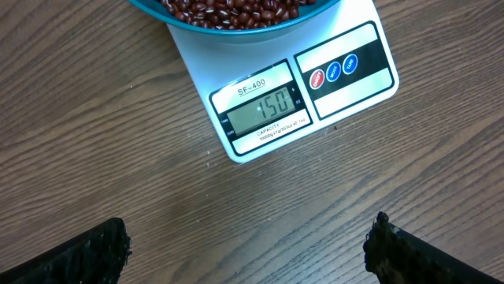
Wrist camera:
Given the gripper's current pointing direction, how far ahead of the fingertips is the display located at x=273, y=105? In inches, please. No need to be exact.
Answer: Looks like 5 in.
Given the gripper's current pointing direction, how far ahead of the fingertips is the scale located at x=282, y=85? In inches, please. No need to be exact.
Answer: Looks like 5 in.
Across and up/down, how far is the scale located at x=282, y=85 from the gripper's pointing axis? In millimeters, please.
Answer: Shift 24 mm to the right and 23 mm up.
